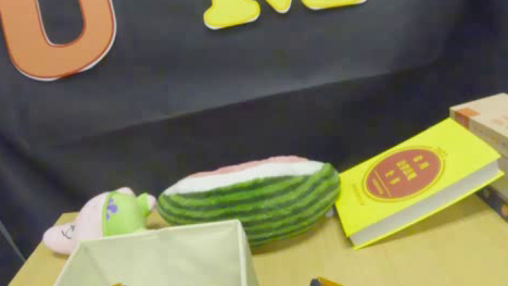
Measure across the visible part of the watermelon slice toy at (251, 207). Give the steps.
Physical size ≈ 27.5 cm
Opposite edges: (169, 224), (338, 191)
Apparent size = √((338 - 169)² + (224 - 191)²) = 172 px
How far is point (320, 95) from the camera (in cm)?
71.9
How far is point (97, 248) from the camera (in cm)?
35.4
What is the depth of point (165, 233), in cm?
33.9
